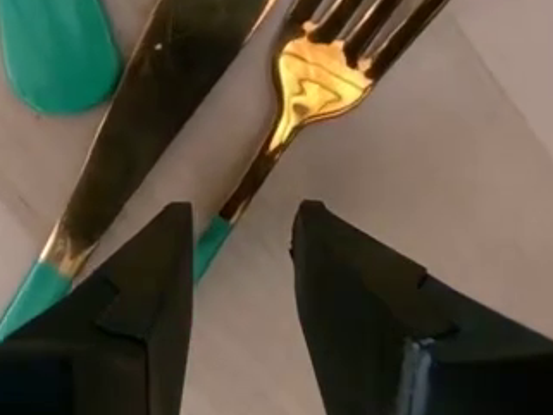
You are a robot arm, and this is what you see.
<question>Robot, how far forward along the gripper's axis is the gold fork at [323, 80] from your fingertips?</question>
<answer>1.0 centimeters forward.</answer>
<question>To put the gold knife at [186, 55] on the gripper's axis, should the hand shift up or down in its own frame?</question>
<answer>Move the gripper up.</answer>
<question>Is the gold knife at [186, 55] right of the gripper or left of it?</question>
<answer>The gold knife at [186, 55]? left.</answer>
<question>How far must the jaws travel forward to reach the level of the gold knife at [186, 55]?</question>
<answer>Roughly 1.1 centimeters ahead of the tips.</answer>
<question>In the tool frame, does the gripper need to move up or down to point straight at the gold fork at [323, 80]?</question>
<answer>It's up in the gripper's frame.</answer>
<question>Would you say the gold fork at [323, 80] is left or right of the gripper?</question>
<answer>Easy: right.</answer>
